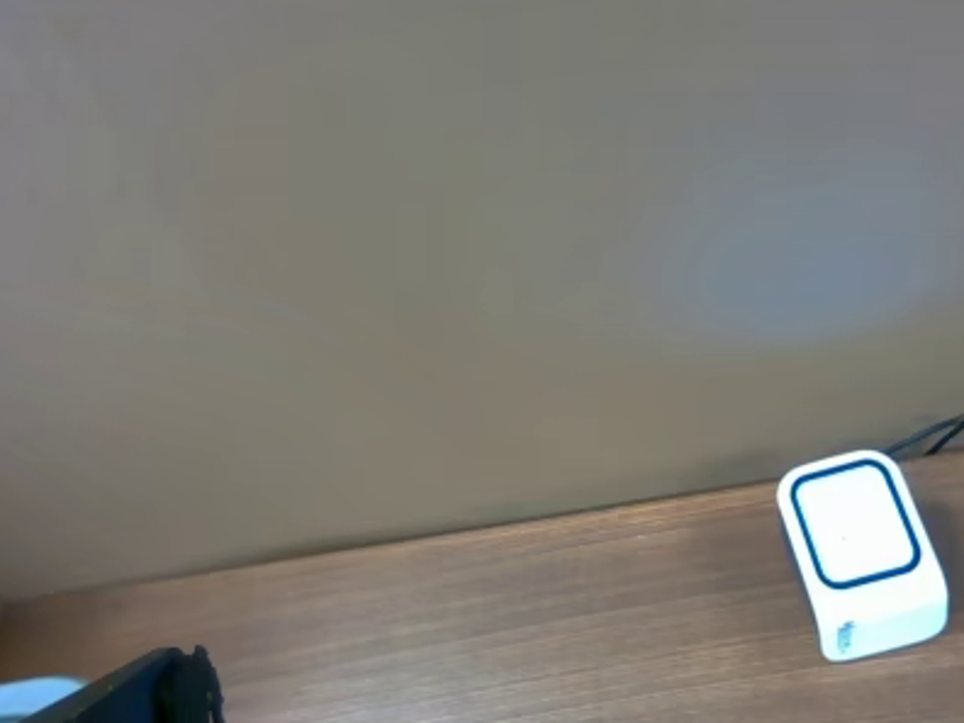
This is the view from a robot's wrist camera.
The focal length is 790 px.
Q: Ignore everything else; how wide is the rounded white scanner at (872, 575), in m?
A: 0.090 m.
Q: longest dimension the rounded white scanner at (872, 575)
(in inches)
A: 5.5 in.
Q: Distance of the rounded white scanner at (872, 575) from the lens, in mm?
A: 531 mm.
